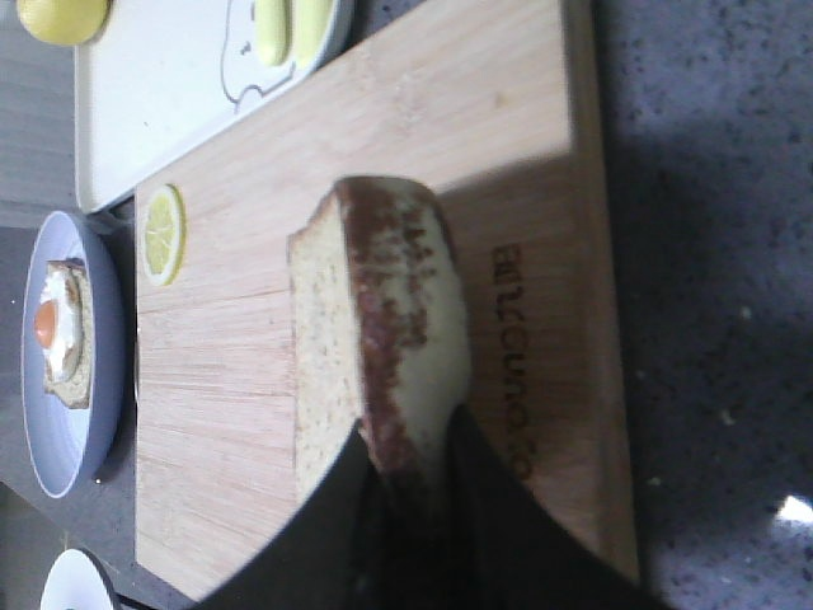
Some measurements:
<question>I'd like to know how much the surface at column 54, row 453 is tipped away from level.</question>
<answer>42°.</answer>
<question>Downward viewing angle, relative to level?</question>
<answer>42°.</answer>
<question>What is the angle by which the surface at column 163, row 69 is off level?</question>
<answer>0°.</answer>
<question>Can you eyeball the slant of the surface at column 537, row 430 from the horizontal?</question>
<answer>2°.</answer>
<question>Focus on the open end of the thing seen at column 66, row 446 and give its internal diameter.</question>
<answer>22.0 centimetres.</answer>
